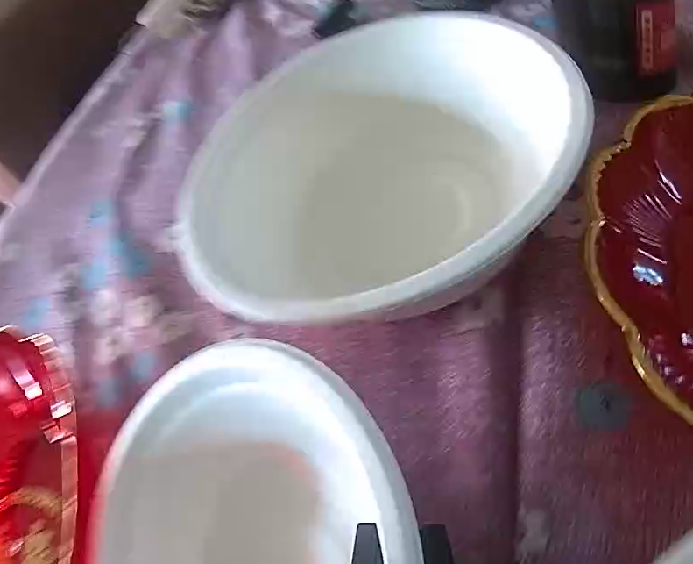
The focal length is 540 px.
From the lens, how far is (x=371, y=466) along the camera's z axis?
0.11 m

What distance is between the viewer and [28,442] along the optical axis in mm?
246

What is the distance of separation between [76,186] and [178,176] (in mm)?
121

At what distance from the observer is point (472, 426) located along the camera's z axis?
161 millimetres

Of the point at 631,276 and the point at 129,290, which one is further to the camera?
the point at 129,290

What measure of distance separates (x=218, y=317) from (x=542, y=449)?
149 millimetres

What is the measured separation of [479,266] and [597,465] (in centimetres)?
6.9

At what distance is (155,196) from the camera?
313 millimetres

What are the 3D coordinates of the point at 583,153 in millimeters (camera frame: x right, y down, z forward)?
(66, -39, 142)

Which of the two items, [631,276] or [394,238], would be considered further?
[394,238]

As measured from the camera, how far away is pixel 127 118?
40.5 centimetres

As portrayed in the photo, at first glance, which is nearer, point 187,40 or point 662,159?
point 662,159

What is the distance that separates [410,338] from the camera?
189 millimetres

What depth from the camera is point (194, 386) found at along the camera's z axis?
15.7 cm

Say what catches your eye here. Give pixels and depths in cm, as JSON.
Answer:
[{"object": "white bowl", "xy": [243, 539], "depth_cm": 15.3}]

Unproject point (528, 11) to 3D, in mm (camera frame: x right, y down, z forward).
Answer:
(101, -165, 277)

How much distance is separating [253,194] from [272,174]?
0.50 inches

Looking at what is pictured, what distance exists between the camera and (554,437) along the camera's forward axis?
149 mm
